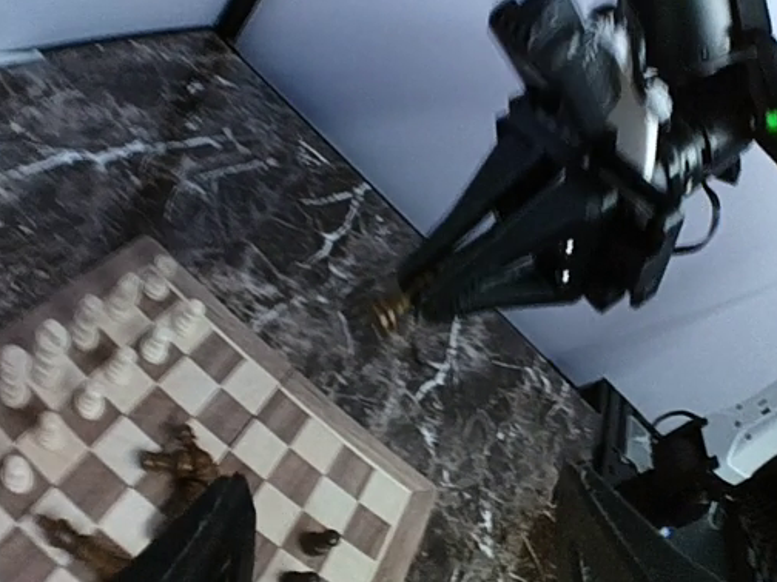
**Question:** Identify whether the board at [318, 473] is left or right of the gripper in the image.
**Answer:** Left

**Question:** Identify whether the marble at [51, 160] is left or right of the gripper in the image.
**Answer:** Left

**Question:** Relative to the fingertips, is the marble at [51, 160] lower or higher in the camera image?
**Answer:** Higher

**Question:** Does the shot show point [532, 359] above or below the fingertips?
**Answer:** Above

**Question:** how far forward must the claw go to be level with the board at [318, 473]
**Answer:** Roughly 15.8 cm

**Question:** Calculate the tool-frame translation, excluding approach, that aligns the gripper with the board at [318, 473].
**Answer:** Left by 5.1 cm, then down by 19.0 cm

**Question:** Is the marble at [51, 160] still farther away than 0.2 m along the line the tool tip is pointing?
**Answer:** Yes

